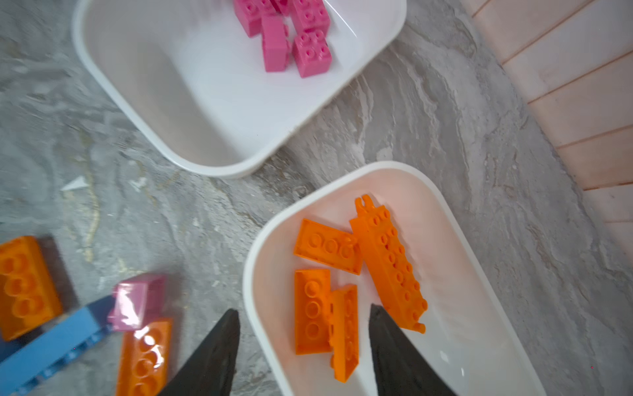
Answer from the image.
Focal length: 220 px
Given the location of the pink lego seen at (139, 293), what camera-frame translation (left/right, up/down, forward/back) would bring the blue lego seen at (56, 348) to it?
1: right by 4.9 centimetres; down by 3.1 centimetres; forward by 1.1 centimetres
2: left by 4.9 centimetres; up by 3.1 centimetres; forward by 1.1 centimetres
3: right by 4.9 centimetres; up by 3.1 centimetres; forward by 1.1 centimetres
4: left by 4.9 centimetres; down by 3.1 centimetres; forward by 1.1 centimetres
3
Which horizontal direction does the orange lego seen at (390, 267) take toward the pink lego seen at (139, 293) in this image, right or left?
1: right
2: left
2
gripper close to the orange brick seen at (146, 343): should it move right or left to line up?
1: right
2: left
2
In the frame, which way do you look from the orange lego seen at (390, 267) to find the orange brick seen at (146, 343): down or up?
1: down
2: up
1
